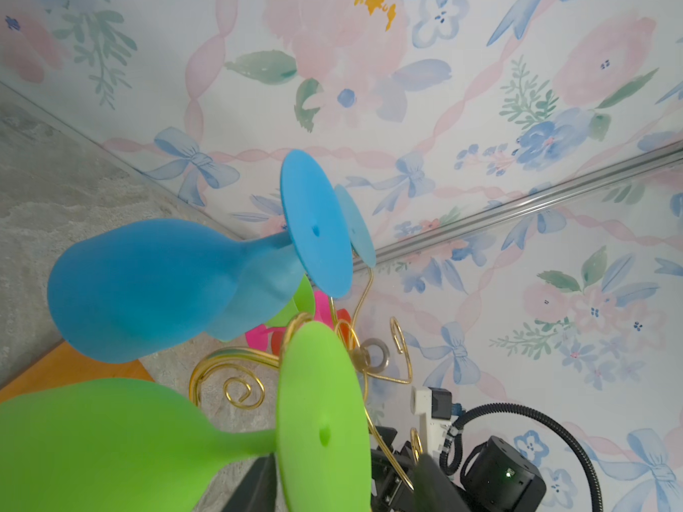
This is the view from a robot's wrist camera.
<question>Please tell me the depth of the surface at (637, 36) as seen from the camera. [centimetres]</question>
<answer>52</answer>
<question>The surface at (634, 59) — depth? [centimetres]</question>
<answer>55</answer>
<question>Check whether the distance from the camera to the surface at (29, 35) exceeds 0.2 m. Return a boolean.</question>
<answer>True</answer>
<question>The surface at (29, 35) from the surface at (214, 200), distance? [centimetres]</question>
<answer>32</answer>
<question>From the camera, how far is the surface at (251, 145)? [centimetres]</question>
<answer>56</answer>
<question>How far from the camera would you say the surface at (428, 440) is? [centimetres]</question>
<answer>40</answer>
